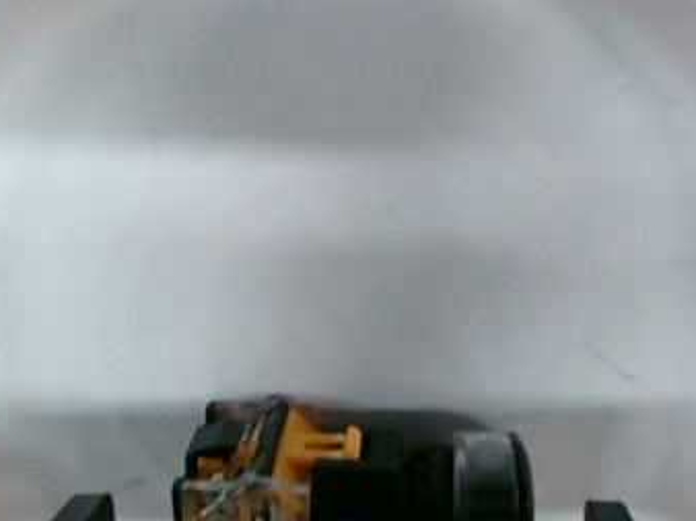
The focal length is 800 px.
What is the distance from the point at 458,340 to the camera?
0.543 ft

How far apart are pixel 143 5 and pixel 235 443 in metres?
0.08

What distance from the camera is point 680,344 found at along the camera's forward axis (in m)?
0.16

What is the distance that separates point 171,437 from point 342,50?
0.294 feet

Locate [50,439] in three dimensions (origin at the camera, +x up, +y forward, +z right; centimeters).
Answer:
(-3.8, 17.4, -6.2)

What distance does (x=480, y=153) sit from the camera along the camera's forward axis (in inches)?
5.92

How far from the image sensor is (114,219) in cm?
15.7

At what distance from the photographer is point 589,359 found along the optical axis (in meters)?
0.17

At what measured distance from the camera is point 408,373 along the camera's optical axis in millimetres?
169

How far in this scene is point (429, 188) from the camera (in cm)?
15.3

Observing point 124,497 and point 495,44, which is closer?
point 495,44

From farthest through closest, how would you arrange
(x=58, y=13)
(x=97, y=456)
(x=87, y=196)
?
(x=97, y=456) → (x=87, y=196) → (x=58, y=13)

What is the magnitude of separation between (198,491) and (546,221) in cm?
8.3

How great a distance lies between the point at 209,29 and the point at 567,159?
0.07m

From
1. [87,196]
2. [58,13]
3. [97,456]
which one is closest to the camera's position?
[58,13]

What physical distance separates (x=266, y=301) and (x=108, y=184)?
0.04 metres

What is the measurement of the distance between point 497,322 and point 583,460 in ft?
0.13

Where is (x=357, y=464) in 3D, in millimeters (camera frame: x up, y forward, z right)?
(-38, 151, 2)

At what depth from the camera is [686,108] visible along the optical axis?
0.465 ft

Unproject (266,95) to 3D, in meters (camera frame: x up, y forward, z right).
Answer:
(0.030, 0.147, -0.015)

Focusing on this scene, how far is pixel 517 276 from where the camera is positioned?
160 millimetres

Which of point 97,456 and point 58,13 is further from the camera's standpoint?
point 97,456

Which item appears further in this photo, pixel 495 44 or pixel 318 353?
pixel 318 353
